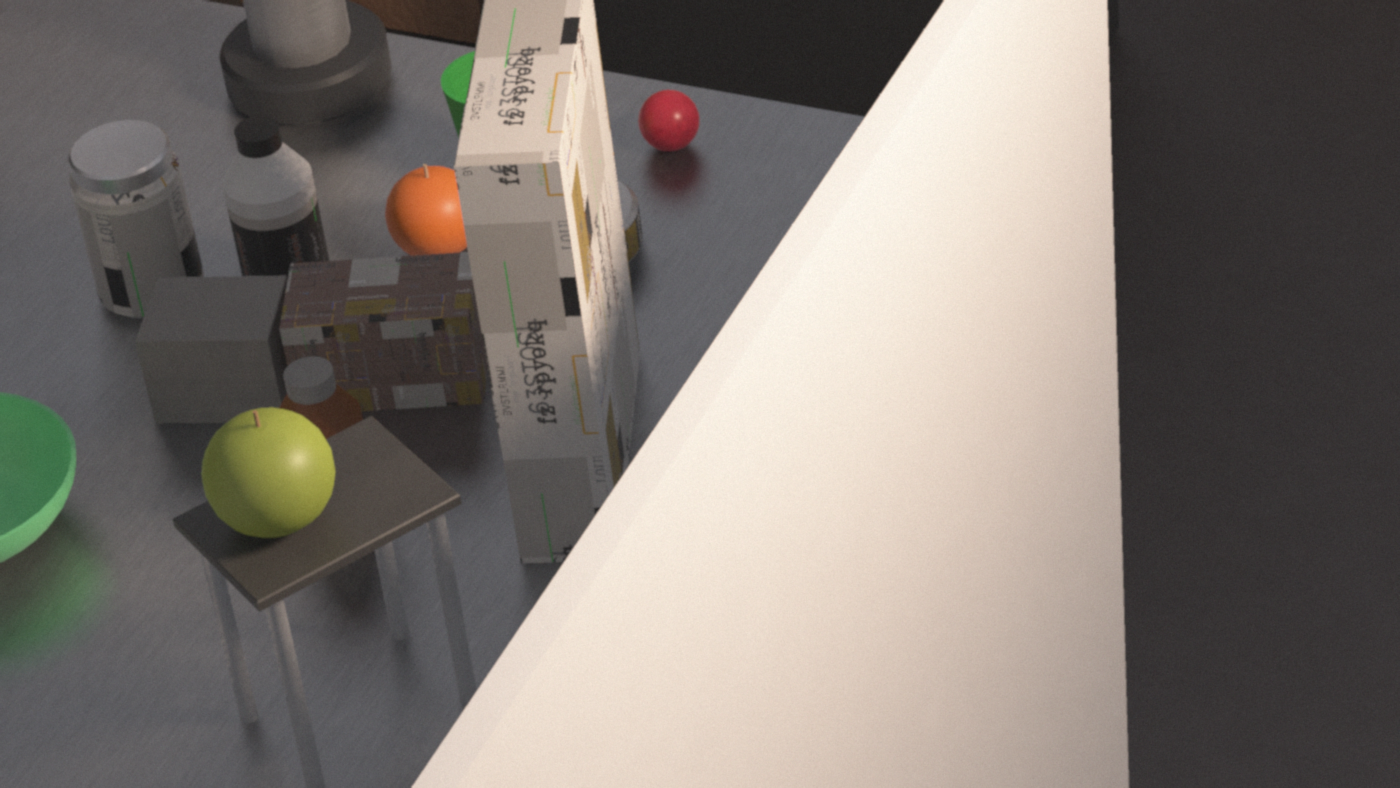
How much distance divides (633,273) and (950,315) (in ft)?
0.92

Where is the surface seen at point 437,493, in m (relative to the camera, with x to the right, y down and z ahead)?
(-0.147, 0.056, 2.016)

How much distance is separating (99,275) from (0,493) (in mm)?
191

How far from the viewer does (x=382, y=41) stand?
2608 mm

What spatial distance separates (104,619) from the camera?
7.214 ft

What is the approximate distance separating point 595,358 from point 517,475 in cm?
8.9

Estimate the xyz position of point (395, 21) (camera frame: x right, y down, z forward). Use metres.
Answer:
(-0.361, -0.441, 4.277)

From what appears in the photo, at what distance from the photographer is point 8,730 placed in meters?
2.13

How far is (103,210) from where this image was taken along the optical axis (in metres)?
2.37

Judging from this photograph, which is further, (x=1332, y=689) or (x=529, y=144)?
(x=1332, y=689)

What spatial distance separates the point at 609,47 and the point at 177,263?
1.45 meters

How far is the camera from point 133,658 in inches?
85.40

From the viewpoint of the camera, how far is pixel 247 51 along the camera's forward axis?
8.563ft

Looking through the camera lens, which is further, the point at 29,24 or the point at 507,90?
the point at 29,24

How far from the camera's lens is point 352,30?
2.62 metres

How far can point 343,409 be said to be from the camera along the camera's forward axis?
7.189 feet

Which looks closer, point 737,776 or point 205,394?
point 737,776

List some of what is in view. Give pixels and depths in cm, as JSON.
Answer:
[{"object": "box", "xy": [390, 328], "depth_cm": 228.7}]
